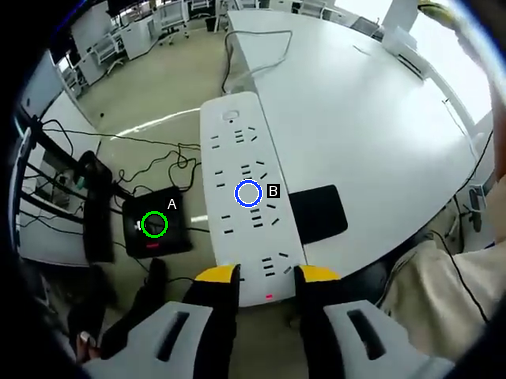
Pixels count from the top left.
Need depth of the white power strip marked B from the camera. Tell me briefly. I'd estimate 14.4 centimeters.
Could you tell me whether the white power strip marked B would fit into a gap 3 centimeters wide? Nope
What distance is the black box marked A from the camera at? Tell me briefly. Close to 76.7 centimeters.
